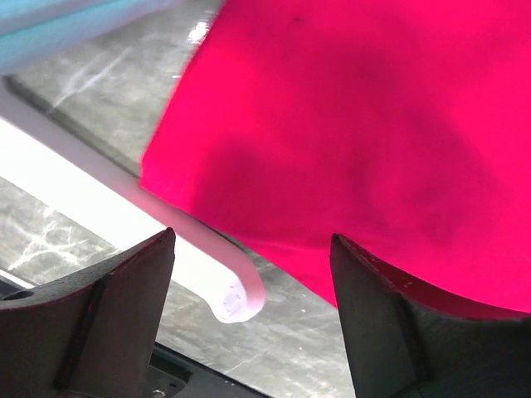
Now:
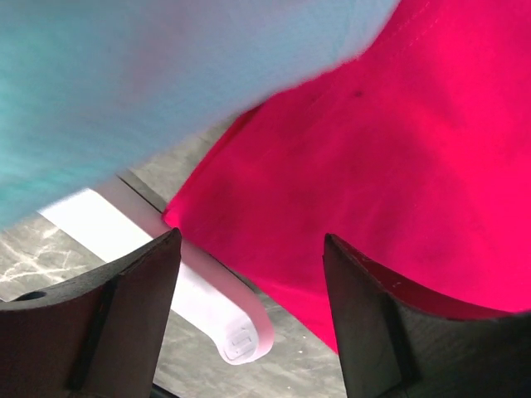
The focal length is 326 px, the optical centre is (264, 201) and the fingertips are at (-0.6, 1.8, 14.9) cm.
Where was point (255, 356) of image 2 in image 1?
[247, 314]
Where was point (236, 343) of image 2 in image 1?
[226, 302]
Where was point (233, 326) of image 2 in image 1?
[227, 287]
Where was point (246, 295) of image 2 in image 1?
[233, 254]
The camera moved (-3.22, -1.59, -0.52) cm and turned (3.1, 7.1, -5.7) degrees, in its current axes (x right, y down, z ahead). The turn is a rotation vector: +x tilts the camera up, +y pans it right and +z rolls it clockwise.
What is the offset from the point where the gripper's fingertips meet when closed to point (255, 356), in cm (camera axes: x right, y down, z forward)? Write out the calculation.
Match in image 1: (247, 314)
Lens distortion: small
Without the rotation = (247, 314) rotated by (-3.1, -7.1, 5.7) degrees = (193, 332)
Parallax in x = 193 - 255 = -62 px
Pixels from centre = 193 - 264 = -71 px
Depth = (focal length * move right - pixels from centre * move ahead) / parallax = (326 * (-3.22) - (-71) * (-0.52)) / (-62) = (-1049.72 - 36.92) / (-62) = -1086.64 / (-62) = 17.5 cm
Right of the camera = (x - centre x) * depth / focal length = (255 - 264) * 17.5 / 326 = -0.5 cm
Down from the camera = (y - centre y) * depth / focal length = (356 - 201) * 17.5 / 326 = 8.3 cm
Offset = (right, down, depth) - fingertips = (-0.5, 8.3, 17.5) - (-0.6, 1.8, 14.9) = (0.1, 6.5, 2.6) cm
Between the fingers? no
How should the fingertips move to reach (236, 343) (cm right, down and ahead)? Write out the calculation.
Match in image 1: (226, 302)
Lens distortion: small
Without the rotation = (226, 302) rotated by (-3.1, -7.1, 5.7) degrees = (172, 318)
Parallax in x = 172 - 236 = -64 px
Pixels from centre = 172 - 264 = -92 px
Depth = (focal length * move right - pixels from centre * move ahead) / parallax = (326 * (-3.22) - (-92) * (-0.52)) / (-64) = (-1049.72 - 47.84) / (-64) = -1097.56 / (-64) = 17.1 cm
Right of the camera = (x - centre x) * depth / focal length = (236 - 264) * 17.1 / 326 = -1.5 cm
Down from the camera = (y - centre y) * depth / focal length = (343 - 201) * 17.1 / 326 = 7.4 cm
Offset = (right, down, depth) - fingertips = (-1.5, 7.4, 17.1) - (-0.6, 1.8, 14.9) = (-0.9, 5.6, 2.2) cm
Between the fingers? no
